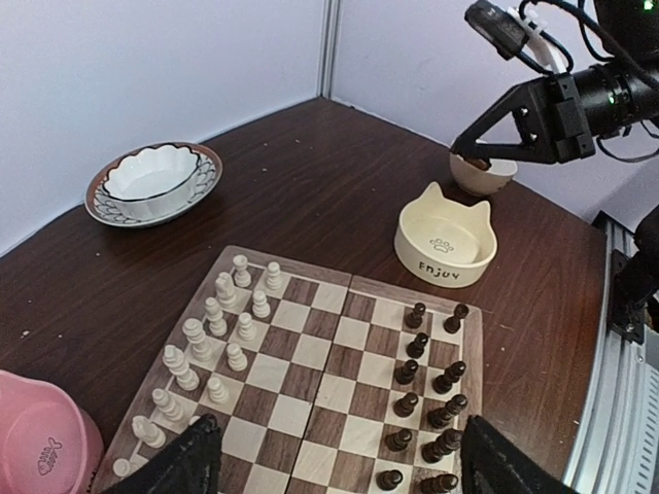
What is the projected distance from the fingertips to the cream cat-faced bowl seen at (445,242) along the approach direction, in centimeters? Looking down the gripper's axis, the fingertips are behind the cream cat-faced bowl seen at (445,242) by 34.1 cm.
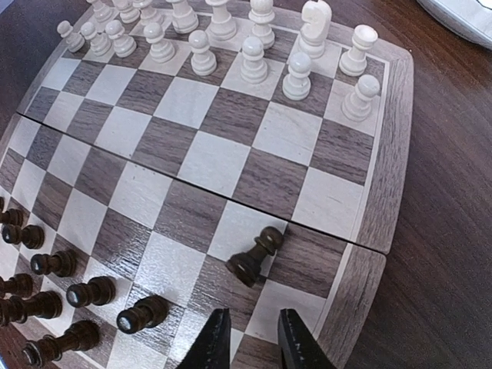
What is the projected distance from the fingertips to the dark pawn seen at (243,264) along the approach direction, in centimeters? Looking down the gripper's axis, the fingertips are behind the dark pawn seen at (243,264) by 2.1 cm.
